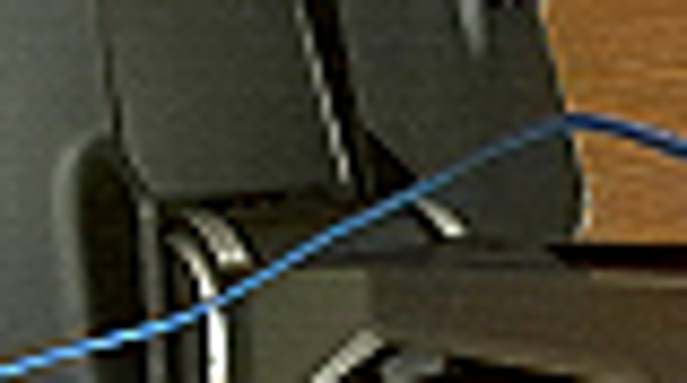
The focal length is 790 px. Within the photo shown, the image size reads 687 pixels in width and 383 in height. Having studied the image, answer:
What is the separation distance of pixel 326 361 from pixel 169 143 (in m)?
0.216

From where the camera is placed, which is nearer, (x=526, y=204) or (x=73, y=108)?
(x=73, y=108)

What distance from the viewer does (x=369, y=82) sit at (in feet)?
1.956

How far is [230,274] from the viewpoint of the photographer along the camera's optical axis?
1.308 feet

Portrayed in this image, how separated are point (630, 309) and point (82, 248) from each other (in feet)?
0.987

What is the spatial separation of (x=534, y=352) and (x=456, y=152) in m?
0.353

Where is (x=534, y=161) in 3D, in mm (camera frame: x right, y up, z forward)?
(158, 27, 691)

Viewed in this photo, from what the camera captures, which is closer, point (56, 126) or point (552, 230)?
point (56, 126)

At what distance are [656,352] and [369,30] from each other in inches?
15.96

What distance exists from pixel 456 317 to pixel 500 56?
16.17 inches

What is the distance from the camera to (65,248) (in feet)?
1.434

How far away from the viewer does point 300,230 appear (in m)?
0.426

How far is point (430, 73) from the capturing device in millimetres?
634

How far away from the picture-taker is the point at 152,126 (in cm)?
51.8

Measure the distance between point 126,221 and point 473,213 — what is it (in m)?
0.297

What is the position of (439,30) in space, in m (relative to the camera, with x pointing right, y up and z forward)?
(0.076, 0.132, 0.649)

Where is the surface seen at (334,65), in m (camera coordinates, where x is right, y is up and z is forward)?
(-0.007, 0.096, 0.598)

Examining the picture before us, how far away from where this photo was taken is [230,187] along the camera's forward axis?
0.544 metres

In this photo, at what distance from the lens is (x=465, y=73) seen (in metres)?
0.657

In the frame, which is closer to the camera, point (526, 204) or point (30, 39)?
point (30, 39)

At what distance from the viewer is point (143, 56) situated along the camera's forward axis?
528 millimetres
